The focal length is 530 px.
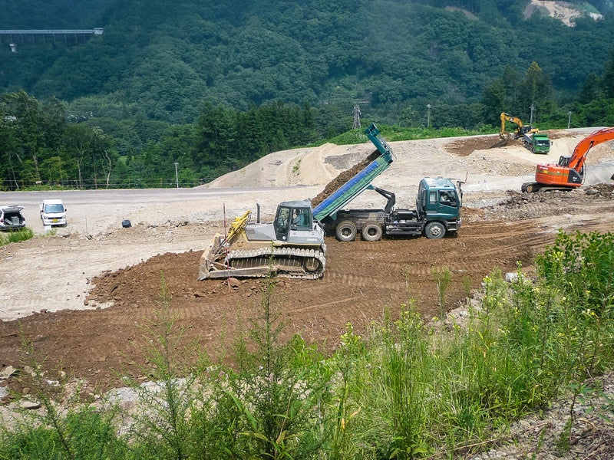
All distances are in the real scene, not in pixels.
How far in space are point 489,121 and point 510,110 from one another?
6.88 meters

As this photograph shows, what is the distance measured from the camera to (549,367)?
544 centimetres

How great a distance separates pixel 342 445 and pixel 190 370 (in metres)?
1.59

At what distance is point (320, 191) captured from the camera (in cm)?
2945

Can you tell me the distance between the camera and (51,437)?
4.35 metres

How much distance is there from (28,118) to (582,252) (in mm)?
53598

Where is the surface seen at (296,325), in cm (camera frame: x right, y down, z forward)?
(-23, 214, 1188)

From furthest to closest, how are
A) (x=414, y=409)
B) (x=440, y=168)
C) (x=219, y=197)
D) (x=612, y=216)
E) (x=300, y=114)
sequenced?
1. (x=300, y=114)
2. (x=440, y=168)
3. (x=219, y=197)
4. (x=612, y=216)
5. (x=414, y=409)

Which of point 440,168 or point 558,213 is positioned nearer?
point 558,213

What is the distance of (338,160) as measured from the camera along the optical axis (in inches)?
1618

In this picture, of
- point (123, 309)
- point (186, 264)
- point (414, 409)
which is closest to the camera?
point (414, 409)

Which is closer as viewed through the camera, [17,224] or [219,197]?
[17,224]

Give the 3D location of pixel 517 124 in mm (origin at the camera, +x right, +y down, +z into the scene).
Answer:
(16401, -8216, 41250)

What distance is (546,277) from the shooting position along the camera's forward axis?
322 inches

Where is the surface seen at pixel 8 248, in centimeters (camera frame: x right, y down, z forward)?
(-1126, 71, 2002)

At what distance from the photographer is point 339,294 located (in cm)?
1372

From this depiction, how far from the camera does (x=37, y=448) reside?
430 cm

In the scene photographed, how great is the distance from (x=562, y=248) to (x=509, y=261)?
1.65 m

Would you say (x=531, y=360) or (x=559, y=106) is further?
(x=559, y=106)

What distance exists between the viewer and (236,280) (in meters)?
14.5

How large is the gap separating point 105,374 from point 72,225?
16.4m

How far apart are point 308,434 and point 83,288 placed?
13253mm

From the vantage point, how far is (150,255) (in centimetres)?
1842
